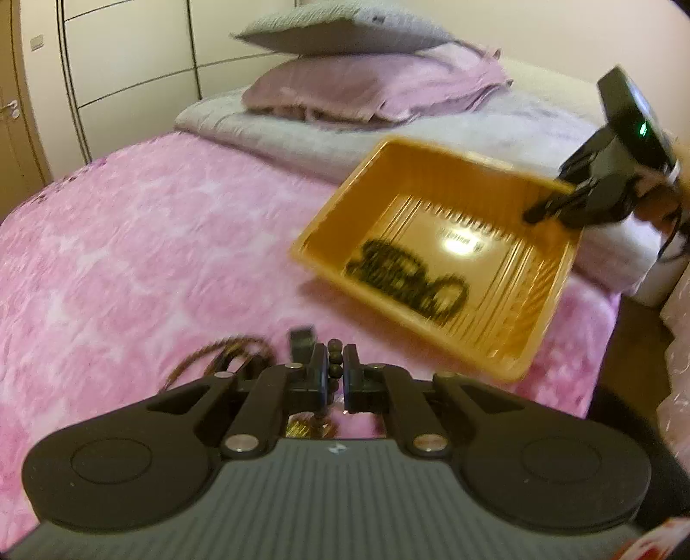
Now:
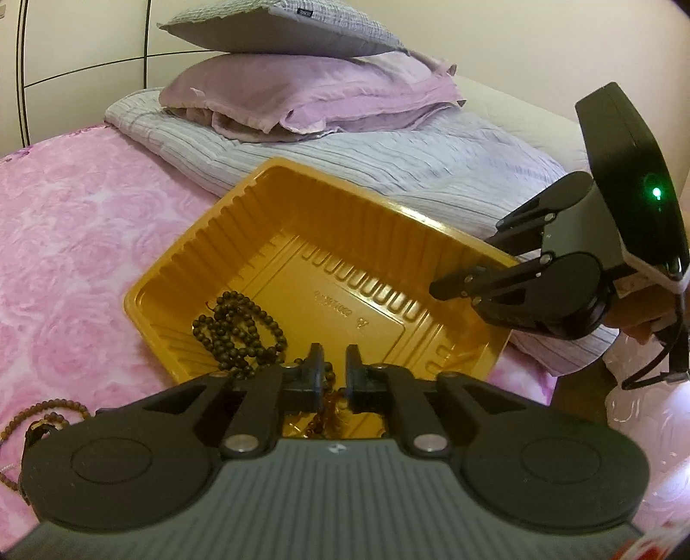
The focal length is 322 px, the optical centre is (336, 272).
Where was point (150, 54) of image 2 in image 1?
[200, 65]
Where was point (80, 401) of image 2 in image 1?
[255, 335]
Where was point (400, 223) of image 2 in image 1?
[495, 174]
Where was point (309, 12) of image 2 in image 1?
[382, 18]
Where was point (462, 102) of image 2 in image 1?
[510, 82]
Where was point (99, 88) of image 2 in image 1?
[155, 101]
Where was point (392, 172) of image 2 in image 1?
[477, 144]
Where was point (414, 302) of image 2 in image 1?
[511, 232]
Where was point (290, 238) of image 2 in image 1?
[407, 198]
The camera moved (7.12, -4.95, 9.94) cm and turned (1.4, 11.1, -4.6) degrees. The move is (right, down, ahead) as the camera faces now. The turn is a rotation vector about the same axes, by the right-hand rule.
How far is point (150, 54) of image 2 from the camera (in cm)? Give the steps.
Same point in image 1: (200, 65)
Lens distortion: too large to triangulate
Depth by eye ≈ 147.0 cm
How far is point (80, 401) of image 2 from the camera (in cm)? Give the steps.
Same point in image 1: (255, 335)
Lens distortion: too large to triangulate
Depth by eye ≈ 19.3 cm
